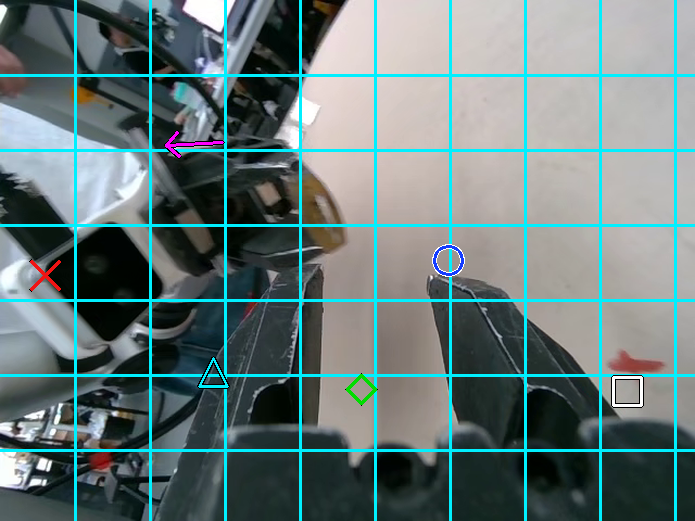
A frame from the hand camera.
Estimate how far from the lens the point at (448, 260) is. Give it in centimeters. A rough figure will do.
22 centimetres

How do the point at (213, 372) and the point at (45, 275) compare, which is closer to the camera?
the point at (213, 372)

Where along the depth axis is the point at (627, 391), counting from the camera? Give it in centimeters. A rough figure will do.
14 centimetres

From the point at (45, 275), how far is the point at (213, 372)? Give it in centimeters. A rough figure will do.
12 centimetres

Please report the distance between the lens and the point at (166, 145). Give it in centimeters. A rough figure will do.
17 centimetres

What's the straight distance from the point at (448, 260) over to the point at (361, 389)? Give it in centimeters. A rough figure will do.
9 centimetres

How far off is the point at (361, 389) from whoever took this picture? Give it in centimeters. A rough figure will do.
24 centimetres

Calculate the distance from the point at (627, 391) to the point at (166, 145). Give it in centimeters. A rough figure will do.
19 centimetres

